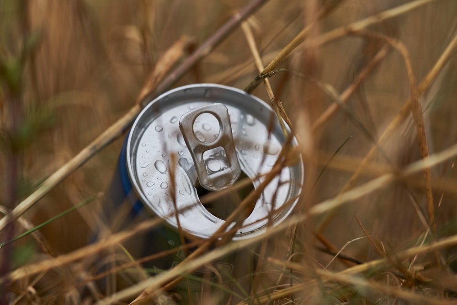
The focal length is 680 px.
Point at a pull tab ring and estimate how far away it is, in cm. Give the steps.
Position in the image: (217, 149)
Edges: (201, 106), (222, 189)
Size in pixels = √((222 - 201)² + (189 - 106)²) = 86 px
Real size ≈ 2.5 cm
Depth = focal length · real size / size in pixels = 680 · 2.5 / 86 = 19.8 cm
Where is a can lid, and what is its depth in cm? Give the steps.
Position in the image: (208, 156)
Edges: (129, 137), (301, 178)
Size in pixels = √((301 - 129)² + (178 - 137)²) = 177 px
Real size ≈ 5.3 cm
Depth = focal length · real size / size in pixels = 680 · 5.3 / 177 = 20.4 cm
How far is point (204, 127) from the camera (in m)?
0.208
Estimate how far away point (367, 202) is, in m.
0.265
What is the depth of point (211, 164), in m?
0.202
